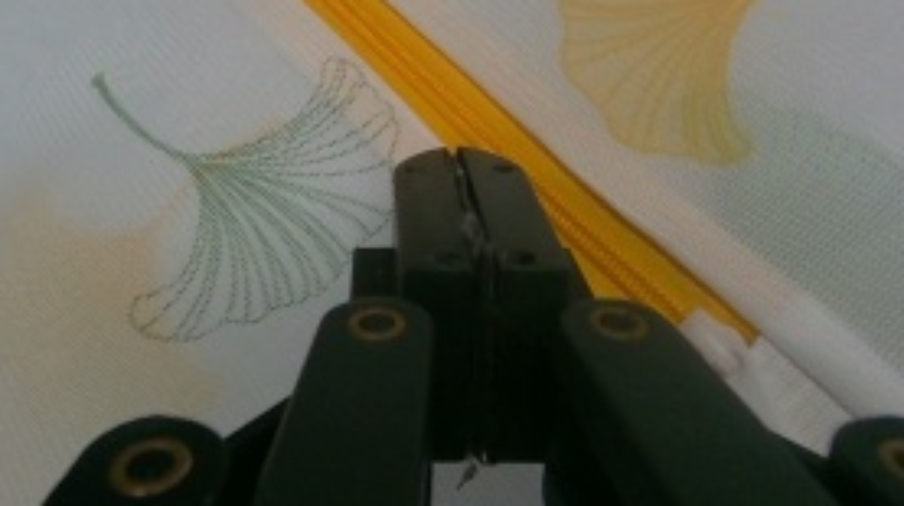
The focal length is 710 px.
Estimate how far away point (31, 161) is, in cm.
12.8
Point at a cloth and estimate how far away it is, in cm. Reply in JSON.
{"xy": [194, 106], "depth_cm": 12.6}
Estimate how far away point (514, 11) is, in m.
0.122
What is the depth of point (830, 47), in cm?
11.0
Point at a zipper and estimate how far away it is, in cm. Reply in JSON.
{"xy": [357, 24], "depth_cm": 12.7}
